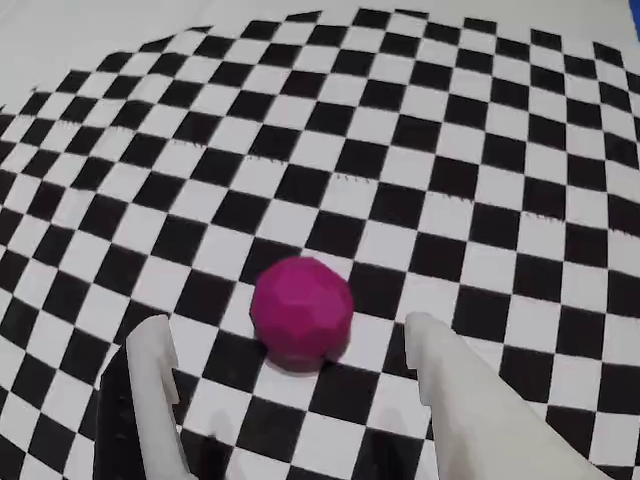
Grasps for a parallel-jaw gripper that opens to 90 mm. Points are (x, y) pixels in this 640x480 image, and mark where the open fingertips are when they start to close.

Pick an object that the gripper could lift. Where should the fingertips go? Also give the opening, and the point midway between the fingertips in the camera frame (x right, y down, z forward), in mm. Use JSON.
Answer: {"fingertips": [[225, 338], [384, 305]], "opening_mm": 56, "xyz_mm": [-19, 30, 185]}

